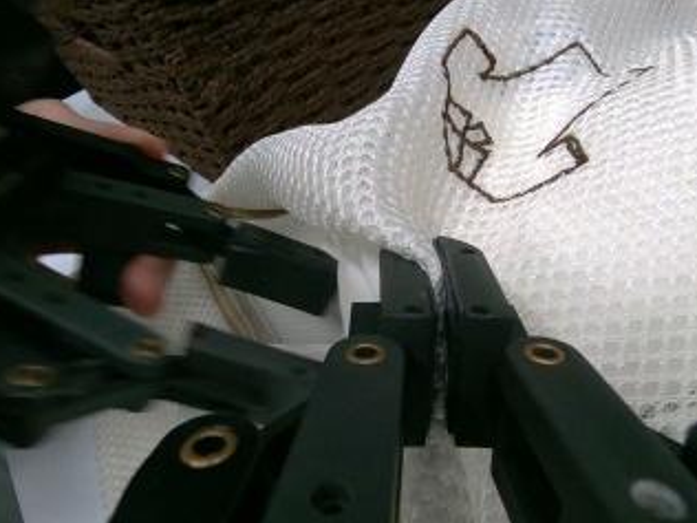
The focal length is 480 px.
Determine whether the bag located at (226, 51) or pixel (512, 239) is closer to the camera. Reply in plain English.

Pixel (512, 239), by the look of it.

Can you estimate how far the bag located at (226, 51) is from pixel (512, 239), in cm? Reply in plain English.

Roughly 16.3 centimeters in a straight line.

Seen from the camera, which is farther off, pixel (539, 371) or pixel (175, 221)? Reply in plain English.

Farther: pixel (175, 221)

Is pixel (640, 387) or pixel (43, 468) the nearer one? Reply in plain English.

Pixel (640, 387) is in front.

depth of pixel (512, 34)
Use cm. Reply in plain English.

16.0 centimeters or so.

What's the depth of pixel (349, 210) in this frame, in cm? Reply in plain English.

11.2 centimeters from the camera.

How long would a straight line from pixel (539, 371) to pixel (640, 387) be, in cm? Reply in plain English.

Around 4.9 centimeters, point to point.

